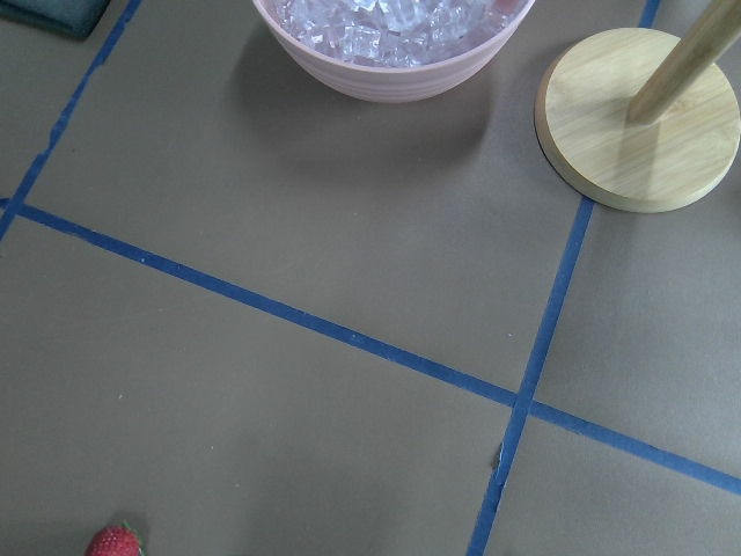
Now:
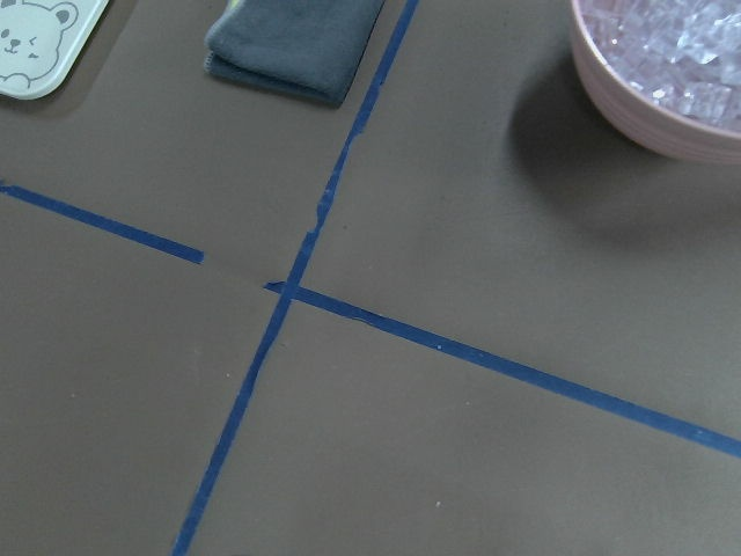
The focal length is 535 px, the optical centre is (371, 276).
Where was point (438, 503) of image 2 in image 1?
[121, 396]
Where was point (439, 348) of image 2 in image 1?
[143, 261]
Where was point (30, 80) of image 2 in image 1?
out of view
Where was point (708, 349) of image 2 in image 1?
[373, 266]
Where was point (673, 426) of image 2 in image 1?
[333, 331]
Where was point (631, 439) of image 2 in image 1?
[297, 342]
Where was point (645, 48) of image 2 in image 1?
out of view
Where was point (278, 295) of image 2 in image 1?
[2, 211]
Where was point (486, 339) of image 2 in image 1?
[186, 254]
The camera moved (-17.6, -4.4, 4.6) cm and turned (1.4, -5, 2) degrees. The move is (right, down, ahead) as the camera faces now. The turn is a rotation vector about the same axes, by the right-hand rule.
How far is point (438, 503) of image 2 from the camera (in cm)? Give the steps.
Match in image 1: (121, 396)
Lens distortion: small
With the camera's turn undone = (121, 396) rotated by (-1.4, 5, -2) degrees = (179, 413)
Parallax in x = 179 - 438 = -259 px
Pixels from centre = 179 - 371 = -192 px
Depth = (focal length * move right - pixels from centre * move ahead) / parallax = (535 * (-17.6) - (-192) * 4.6) / (-259) = (-9416 - (-883.2)) / (-259) = -8532.8 / (-259) = 32.9 cm
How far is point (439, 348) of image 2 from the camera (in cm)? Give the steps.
Match in image 1: (143, 261)
Lens distortion: small
With the camera's turn undone = (143, 261) rotated by (-1.4, 5, -2) degrees = (196, 281)
Parallax in x = 196 - 439 = -243 px
Pixels from centre = 196 - 371 = -175 px
Depth = (focal length * move right - pixels from centre * move ahead) / parallax = (535 * (-17.6) - (-175) * 4.6) / (-243) = (-9416 - (-805)) / (-243) = -8611 / (-243) = 35.4 cm
